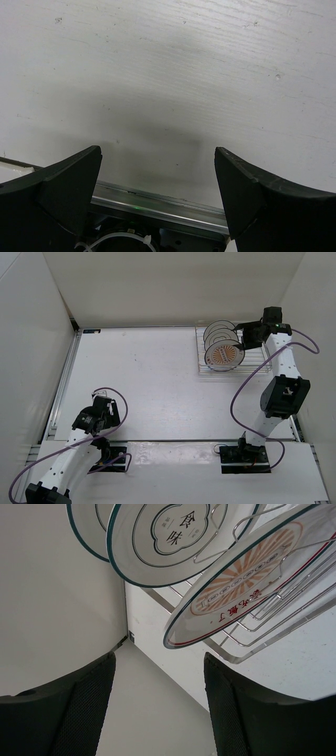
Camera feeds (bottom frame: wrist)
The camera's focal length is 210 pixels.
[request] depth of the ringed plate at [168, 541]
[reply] 22.3 centimetres
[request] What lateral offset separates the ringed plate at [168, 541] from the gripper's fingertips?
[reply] 0.5 centimetres right
